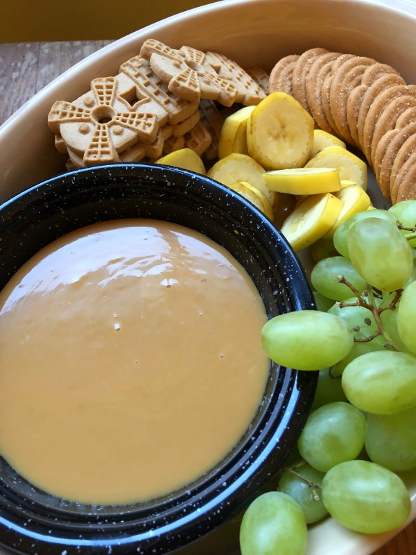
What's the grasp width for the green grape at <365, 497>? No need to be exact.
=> 1 inch
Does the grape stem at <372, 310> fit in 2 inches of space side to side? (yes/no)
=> yes
